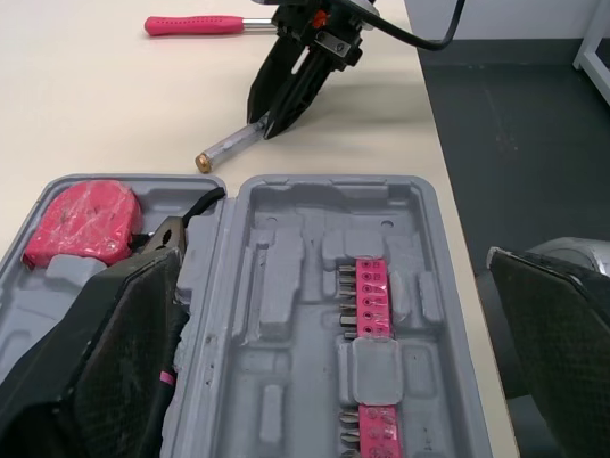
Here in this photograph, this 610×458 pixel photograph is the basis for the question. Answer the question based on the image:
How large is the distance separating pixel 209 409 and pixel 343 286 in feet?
0.30

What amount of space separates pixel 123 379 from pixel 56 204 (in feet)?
0.78

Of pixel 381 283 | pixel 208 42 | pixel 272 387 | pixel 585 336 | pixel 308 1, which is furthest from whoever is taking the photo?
pixel 208 42

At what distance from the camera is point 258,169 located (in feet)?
1.04

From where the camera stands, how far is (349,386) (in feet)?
0.65

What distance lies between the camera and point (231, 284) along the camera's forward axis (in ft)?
0.75

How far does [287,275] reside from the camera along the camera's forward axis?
0.773 feet

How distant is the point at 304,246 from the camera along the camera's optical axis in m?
0.25

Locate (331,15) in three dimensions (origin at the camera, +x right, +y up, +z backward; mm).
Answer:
(17, 134, -276)

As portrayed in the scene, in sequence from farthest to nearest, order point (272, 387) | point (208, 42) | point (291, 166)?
1. point (208, 42)
2. point (291, 166)
3. point (272, 387)

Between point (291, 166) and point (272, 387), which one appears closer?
point (272, 387)

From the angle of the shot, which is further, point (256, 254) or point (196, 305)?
point (256, 254)

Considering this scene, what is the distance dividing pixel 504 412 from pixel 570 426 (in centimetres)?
15.0

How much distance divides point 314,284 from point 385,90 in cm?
21.0

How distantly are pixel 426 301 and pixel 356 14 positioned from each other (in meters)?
0.18

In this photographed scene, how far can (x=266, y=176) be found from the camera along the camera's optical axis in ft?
0.91

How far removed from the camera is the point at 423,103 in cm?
36.3

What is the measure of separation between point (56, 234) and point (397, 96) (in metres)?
0.27

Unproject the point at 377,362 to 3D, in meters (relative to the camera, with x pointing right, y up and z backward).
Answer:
(0.032, -0.060, -0.202)

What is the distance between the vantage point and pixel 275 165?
0.32 metres

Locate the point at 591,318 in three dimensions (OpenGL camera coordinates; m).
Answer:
(0.044, -0.014, -0.069)

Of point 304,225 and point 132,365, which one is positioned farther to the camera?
point 304,225

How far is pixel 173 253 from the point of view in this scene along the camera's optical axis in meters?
0.10
